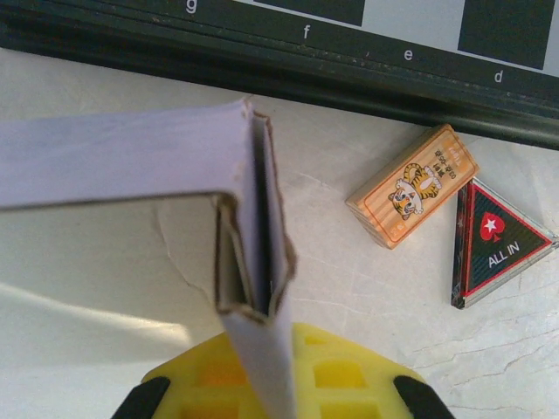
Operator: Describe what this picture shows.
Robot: A pale cardboard piece stands over a yellow and black gripper on a light surface, with a small wooden block bearing a cartoon tiger, a triangular "ALL IN" piece and the edge of a checkered board nearby.
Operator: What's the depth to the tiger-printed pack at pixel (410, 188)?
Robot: 159 mm
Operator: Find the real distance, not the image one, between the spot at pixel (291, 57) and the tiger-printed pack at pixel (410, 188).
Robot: 82 mm
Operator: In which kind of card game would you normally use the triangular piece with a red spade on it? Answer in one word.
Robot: Poker
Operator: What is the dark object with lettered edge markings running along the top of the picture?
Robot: A chessboard
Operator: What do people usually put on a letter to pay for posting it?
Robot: A postage stamp
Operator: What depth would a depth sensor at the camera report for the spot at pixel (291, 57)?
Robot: 119 mm
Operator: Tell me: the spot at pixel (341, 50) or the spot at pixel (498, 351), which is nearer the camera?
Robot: The spot at pixel (341, 50)
